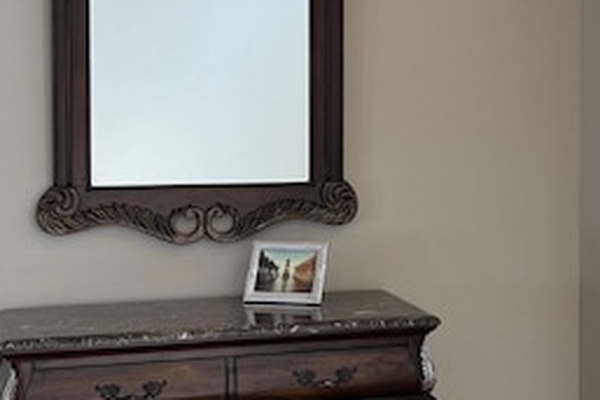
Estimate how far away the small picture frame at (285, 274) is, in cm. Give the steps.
Endpoints: (246, 274), (325, 274)
Real size ≈ 21.5 cm
Size in pixels = 325 - 246 = 79 px
Focal length ≈ 1430 px
Depth = focal length · real size / size in pixels = 1430 · 21.5 / 79 = 389.2 cm
